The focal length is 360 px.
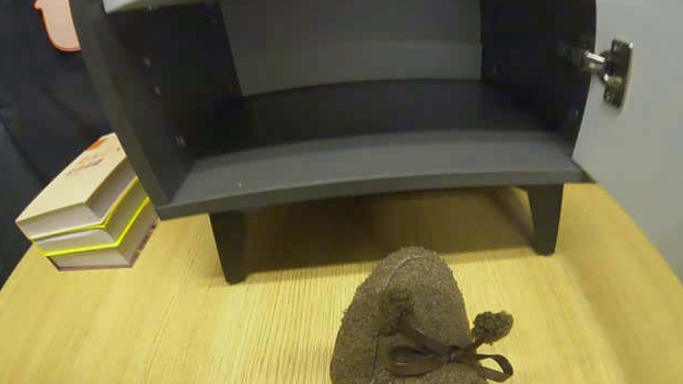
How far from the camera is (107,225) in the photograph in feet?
1.066

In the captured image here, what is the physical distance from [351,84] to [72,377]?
48.0 centimetres

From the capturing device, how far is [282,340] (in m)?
0.252

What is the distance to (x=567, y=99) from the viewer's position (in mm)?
259

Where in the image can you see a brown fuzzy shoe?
[415,345]

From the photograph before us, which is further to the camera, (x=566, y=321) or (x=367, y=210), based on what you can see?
(x=367, y=210)

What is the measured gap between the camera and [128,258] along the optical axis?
34.6 centimetres

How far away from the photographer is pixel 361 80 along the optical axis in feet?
1.455

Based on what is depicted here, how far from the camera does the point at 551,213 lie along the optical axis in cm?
28.6

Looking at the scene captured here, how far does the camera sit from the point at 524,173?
0.772ft

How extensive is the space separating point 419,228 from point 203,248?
0.225 m

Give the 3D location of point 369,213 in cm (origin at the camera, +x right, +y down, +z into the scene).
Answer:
(2.9, 2.6, 37.5)

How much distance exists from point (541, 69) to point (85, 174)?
0.508 metres

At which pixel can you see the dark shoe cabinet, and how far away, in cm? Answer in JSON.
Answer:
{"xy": [347, 164], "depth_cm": 25.4}

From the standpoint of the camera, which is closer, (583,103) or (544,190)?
(583,103)

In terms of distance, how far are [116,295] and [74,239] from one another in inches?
3.84

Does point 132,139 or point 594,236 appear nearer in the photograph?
point 132,139

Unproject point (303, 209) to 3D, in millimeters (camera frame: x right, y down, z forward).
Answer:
(-41, 21, 391)

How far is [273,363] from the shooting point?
235 mm
